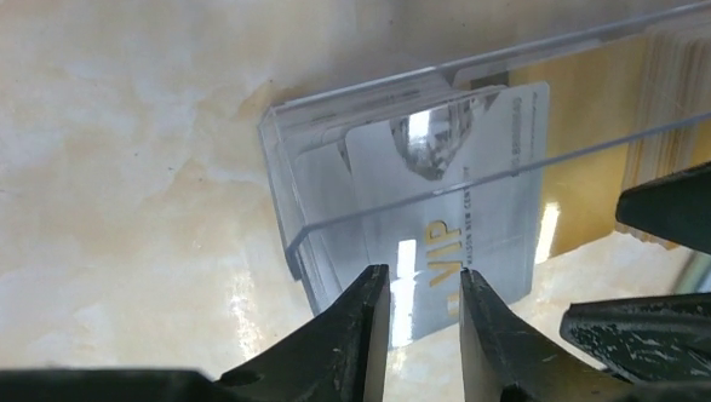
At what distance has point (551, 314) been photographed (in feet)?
0.810

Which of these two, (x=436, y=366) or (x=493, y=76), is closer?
(x=493, y=76)

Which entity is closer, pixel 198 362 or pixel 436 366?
pixel 198 362

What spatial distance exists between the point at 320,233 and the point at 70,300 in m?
0.084

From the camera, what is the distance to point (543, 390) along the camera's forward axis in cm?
6.5

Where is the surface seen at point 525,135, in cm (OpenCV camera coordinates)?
(5.0, -1.9, 14.9)

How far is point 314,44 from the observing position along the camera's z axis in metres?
0.148

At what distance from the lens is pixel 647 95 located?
17.2 cm

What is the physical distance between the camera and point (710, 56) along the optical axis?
5.92 inches

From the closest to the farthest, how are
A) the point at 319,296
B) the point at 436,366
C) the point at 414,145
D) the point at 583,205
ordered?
the point at 414,145 < the point at 319,296 < the point at 583,205 < the point at 436,366

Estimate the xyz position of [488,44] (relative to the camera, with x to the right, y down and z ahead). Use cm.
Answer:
(4.2, -4.9, 16.0)

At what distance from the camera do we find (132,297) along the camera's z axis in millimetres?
178

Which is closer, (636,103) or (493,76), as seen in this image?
(493,76)

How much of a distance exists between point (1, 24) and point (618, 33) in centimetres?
17.4

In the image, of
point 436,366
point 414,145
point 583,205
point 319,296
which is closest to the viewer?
point 414,145

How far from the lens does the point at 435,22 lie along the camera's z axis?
152 millimetres

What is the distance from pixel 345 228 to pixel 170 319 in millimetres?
79

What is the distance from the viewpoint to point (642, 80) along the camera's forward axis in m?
0.171

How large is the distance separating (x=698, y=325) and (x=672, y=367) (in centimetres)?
1.9

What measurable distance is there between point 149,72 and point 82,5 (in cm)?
2.0

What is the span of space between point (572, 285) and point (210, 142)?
0.575 ft

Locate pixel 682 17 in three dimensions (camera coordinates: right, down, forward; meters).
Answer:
(0.113, -0.064, 0.169)

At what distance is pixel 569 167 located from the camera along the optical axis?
0.184 m
